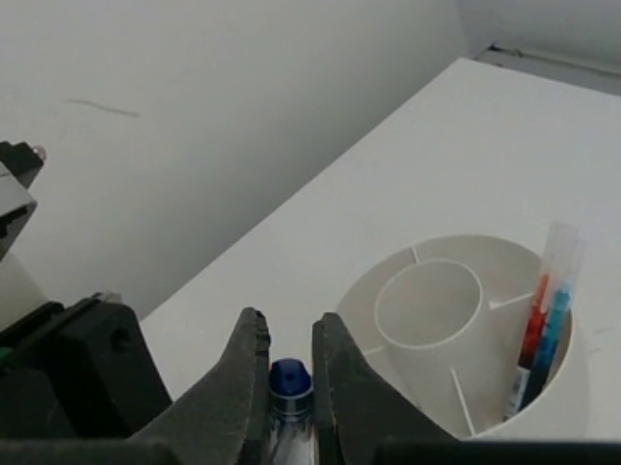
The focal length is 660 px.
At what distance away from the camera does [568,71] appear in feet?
2.283

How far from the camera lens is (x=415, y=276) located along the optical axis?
1.275 ft

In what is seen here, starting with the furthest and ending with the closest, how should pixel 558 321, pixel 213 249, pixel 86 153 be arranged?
pixel 213 249 → pixel 86 153 → pixel 558 321

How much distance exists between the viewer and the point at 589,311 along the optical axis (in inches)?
17.92

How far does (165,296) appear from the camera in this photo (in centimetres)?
75.8

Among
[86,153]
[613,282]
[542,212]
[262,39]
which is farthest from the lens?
[262,39]

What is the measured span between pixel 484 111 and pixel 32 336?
565mm

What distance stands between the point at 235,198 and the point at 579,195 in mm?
379

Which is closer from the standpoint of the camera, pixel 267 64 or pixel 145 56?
pixel 145 56

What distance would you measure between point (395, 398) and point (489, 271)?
0.338 m

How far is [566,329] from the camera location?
0.351 meters

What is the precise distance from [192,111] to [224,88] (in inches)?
1.68

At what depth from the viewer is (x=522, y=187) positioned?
1.858 ft

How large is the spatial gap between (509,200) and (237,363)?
487 mm

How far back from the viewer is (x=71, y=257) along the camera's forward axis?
682 mm

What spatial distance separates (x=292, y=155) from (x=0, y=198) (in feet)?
2.079

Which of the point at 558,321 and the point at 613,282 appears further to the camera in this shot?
the point at 613,282

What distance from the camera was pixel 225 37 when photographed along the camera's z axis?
681 millimetres

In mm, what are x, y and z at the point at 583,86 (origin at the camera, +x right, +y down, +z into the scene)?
(271, -146, 657)

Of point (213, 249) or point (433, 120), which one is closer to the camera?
point (433, 120)

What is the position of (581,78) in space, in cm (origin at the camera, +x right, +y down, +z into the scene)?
(27.9, -15.9, 67.8)

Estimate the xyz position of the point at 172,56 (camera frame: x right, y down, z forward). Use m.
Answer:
(-0.139, -0.177, 0.658)

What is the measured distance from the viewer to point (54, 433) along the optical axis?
6.72 inches
